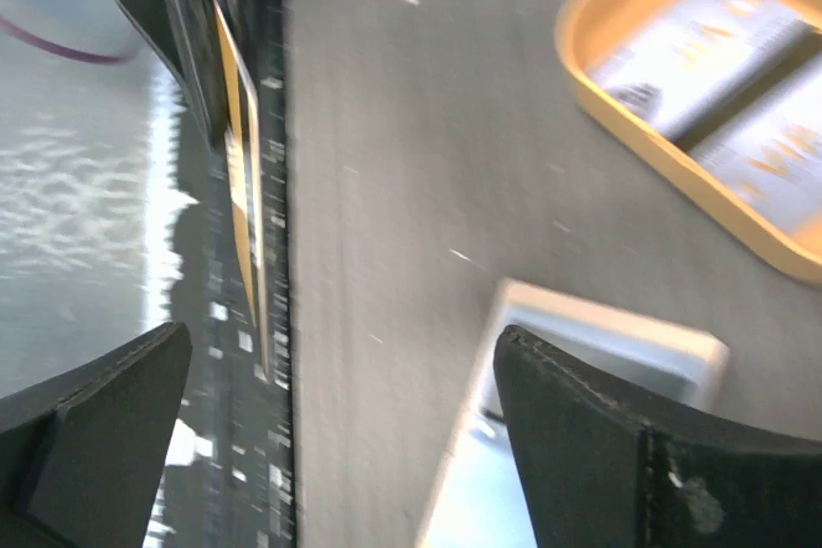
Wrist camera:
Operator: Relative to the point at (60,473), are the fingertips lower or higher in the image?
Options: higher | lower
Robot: higher
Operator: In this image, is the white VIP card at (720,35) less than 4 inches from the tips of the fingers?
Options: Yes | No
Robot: No
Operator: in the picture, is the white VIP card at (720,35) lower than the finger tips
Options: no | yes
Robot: no
